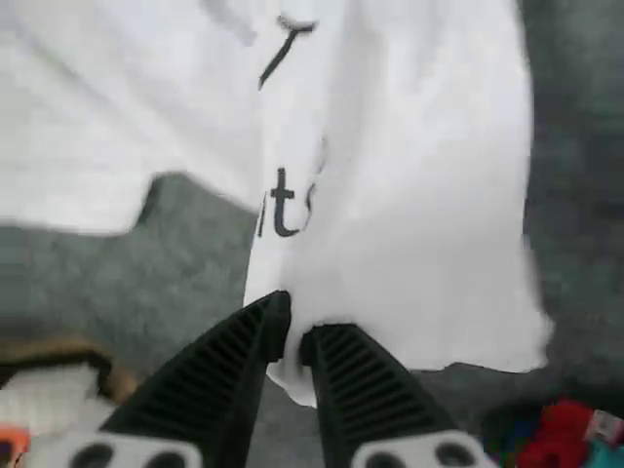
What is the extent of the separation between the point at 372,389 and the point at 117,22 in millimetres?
154

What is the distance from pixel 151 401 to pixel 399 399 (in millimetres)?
49

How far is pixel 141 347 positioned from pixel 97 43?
151 mm

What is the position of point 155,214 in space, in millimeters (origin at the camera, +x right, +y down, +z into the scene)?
(-75, -9, 197)

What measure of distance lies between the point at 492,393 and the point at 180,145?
0.649 ft

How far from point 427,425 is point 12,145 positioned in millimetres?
197

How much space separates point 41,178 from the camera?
0.632 feet

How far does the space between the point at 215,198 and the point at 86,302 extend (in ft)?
0.319

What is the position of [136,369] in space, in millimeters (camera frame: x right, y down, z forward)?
(-103, 75, 245)

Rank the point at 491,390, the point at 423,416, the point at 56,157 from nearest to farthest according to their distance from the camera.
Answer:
the point at 423,416, the point at 56,157, the point at 491,390

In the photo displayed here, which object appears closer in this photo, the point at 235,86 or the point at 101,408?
the point at 235,86

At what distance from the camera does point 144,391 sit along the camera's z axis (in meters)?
0.089

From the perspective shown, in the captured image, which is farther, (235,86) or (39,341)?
(39,341)

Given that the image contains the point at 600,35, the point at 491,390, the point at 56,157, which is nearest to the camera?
the point at 600,35

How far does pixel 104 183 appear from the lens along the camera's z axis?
0.629 ft

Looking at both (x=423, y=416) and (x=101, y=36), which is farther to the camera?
(x=101, y=36)

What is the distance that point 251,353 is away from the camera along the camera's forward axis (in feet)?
0.344

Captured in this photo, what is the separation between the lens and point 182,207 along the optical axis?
19.4 centimetres

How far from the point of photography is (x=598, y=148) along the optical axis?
169 mm

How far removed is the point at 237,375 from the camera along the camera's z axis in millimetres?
96

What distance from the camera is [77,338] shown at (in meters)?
0.240

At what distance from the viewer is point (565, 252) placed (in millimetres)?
189

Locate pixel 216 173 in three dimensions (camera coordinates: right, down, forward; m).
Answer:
(-0.044, -0.026, 0.185)
